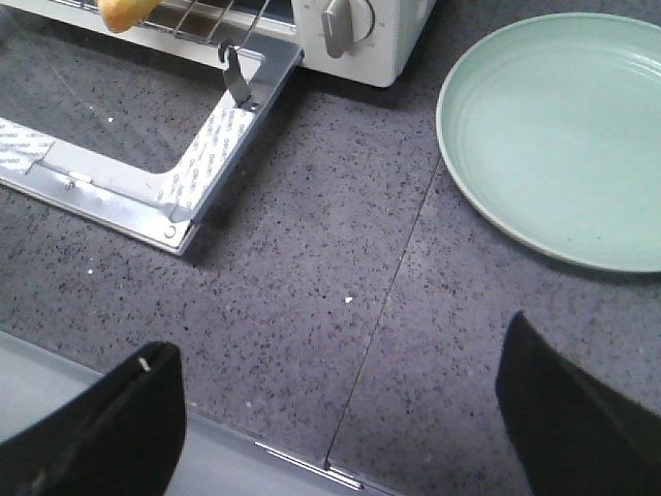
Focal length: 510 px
Question: Need depth of the plate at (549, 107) from the camera. (Unit: inches) Answer in JSON.
Answer: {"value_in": 13.7}

Question: Does the end effector need a leftward or rightward shift to align with the plate? Answer in JSON.
Answer: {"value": "right"}

Question: To point directly at the plate, which way does the arm need to shift in the wrist camera view, upward or downward? Answer in JSON.
Answer: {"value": "up"}

